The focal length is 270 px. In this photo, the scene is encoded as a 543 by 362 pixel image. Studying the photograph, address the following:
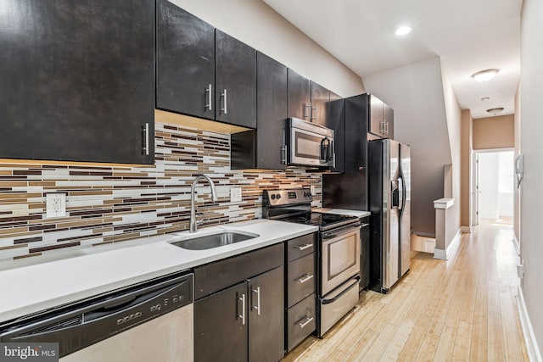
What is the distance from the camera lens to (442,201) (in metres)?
4.18

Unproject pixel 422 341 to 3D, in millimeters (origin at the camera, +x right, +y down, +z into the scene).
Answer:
(1175, 1244, 2084)

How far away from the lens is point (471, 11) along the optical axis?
254 centimetres

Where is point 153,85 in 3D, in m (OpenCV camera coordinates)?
(-0.61, -0.50, 1.39)

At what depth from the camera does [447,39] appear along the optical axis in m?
3.01

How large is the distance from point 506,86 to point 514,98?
87 centimetres

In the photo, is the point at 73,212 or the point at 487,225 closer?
the point at 73,212

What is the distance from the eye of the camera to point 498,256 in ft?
14.2

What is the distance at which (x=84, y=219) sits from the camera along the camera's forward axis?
4.74 feet

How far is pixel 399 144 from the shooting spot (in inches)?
124

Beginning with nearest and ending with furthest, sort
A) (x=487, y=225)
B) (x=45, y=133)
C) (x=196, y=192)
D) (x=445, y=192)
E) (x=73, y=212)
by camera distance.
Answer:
1. (x=45, y=133)
2. (x=73, y=212)
3. (x=196, y=192)
4. (x=445, y=192)
5. (x=487, y=225)

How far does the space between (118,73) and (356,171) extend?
8.18 ft

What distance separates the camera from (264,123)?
2068 millimetres

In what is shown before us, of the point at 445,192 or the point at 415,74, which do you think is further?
the point at 445,192

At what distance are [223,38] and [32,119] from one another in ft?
3.86

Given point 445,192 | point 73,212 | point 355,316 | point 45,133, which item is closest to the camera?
point 45,133

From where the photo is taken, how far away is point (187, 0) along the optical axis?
191 cm

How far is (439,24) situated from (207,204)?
2.91 m

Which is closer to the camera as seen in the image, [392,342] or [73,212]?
[73,212]

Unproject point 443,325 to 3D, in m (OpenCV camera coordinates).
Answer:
(1.47, 1.24, 2.30)

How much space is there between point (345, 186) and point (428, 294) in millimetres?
1459

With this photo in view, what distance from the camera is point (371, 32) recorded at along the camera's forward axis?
9.55 feet

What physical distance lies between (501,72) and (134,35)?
4914mm
